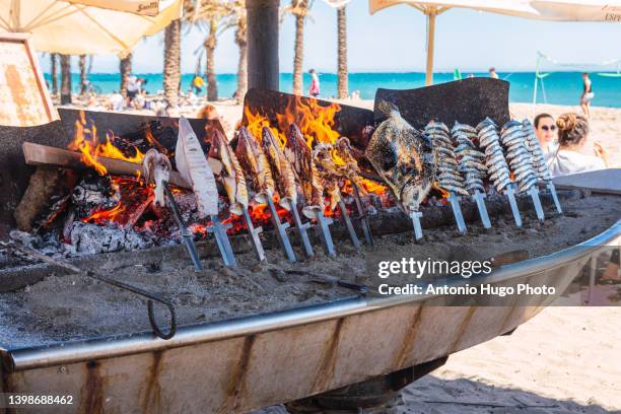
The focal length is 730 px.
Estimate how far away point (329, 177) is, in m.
3.967
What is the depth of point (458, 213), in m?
4.219
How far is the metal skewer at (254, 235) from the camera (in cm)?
355.5
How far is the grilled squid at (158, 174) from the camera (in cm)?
363.7
